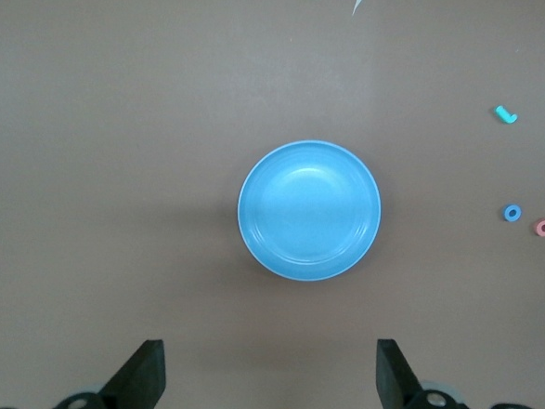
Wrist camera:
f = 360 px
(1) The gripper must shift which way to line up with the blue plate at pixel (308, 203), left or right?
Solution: right
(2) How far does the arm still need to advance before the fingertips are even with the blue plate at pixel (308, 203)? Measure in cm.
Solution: 35.5
